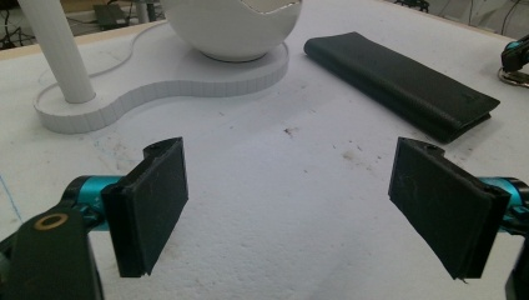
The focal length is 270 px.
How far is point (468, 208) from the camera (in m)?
0.07
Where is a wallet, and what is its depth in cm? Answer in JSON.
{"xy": [446, 108], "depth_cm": 23.7}
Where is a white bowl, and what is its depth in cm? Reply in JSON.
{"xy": [232, 29], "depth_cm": 22.7}
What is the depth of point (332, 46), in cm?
31.3
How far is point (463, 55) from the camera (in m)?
0.40
